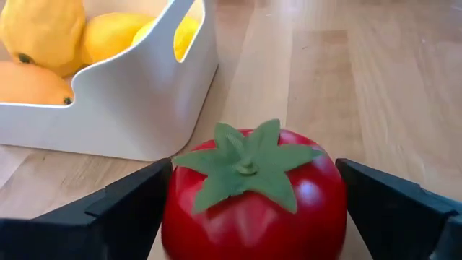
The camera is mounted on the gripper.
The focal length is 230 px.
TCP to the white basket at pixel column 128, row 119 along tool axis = 1.8 centimeters
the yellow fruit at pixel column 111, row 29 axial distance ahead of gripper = 9.6 centimeters
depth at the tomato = 6.3 centimeters
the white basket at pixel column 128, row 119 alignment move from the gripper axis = 6.3 centimeters left and 2.1 centimeters up
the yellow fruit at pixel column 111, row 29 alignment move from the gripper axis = 10.3 centimeters left and 6.9 centimeters up
